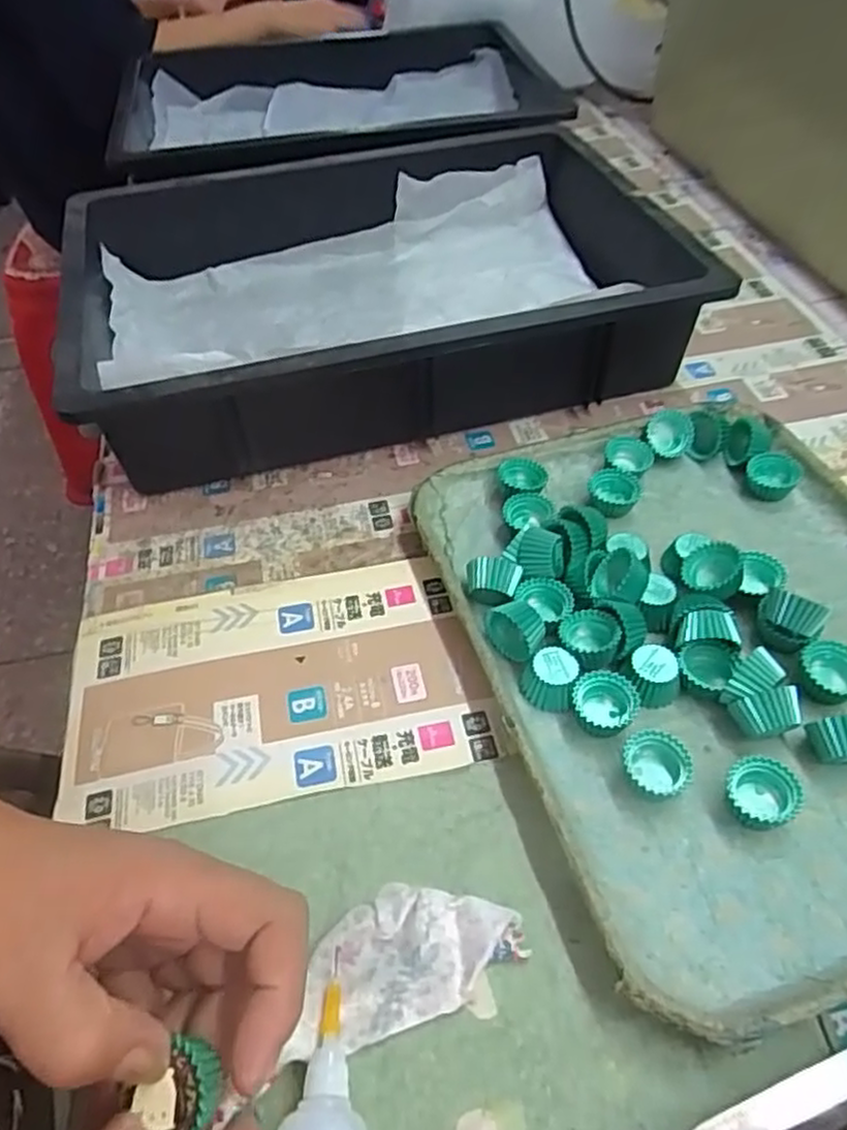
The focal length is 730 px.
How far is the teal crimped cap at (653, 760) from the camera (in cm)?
34.7
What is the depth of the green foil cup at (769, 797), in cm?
33.4
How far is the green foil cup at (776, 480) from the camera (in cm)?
47.2
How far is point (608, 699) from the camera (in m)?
0.358
